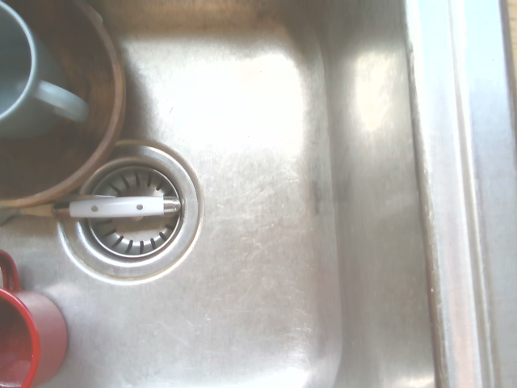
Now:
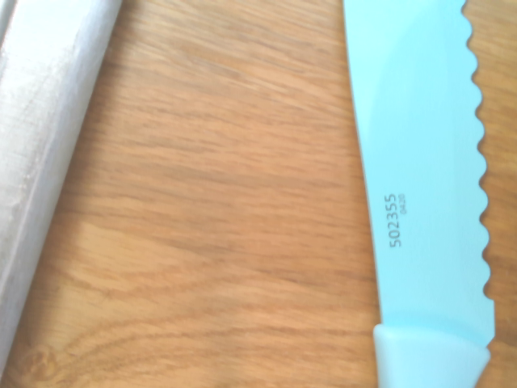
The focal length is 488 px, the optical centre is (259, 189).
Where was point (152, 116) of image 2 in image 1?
out of view
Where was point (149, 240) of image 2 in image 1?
out of view
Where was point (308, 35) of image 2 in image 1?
out of view
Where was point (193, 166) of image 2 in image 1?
out of view
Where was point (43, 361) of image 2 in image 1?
out of view
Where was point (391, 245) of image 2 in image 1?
out of view
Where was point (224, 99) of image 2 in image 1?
out of view
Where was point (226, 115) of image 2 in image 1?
out of view
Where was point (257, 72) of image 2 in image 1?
out of view
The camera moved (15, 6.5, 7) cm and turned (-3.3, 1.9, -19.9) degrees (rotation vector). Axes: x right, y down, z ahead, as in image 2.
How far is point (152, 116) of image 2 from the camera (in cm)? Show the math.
In image 1: out of view, so can't triangulate
Depth ≈ 14.7 cm
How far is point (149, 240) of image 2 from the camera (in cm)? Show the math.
In image 1: out of view, so can't triangulate
Depth ≈ 14.6 cm
